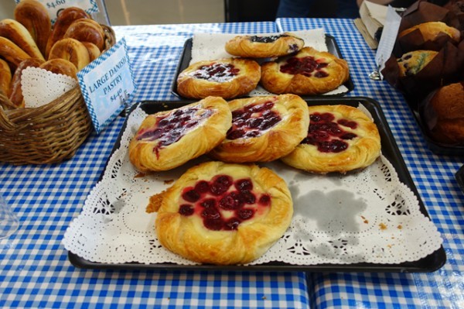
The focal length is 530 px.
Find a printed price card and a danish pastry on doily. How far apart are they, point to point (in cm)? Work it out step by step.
Printed price card: at (107, 85), depth ≈ 71.6 cm
Danish pastry on doily: at (223, 212), depth ≈ 57.3 cm
Gap across the image ≈ 22.0 cm
Depth gap = 71.6 - 57.3 = 14.3 cm
Total distance = √(gap across the image² + depth gap²) = √(22.0² + 14.3²) = 26.2 cm
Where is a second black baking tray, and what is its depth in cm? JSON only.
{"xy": [331, 267], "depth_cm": 53.3}
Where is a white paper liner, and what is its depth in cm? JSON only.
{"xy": [308, 238], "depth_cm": 57.0}
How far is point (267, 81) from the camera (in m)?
0.80
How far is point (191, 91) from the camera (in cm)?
77.8
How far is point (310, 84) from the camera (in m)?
0.78
